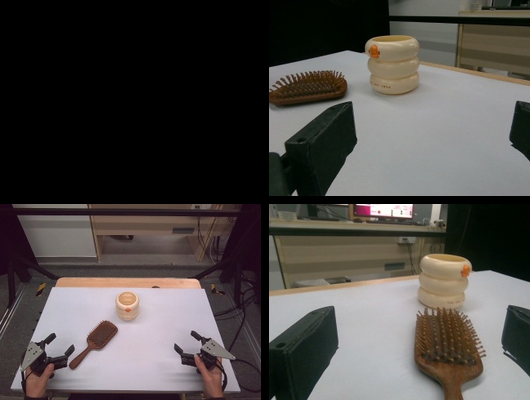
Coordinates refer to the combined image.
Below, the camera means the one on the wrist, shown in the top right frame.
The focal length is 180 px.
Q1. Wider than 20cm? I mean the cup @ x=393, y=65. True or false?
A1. False.

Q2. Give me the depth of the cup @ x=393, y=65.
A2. 31.9cm.

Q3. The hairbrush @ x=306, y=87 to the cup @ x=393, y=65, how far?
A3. 17.0cm.

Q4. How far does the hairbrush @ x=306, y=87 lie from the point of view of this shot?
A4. 32.9cm.

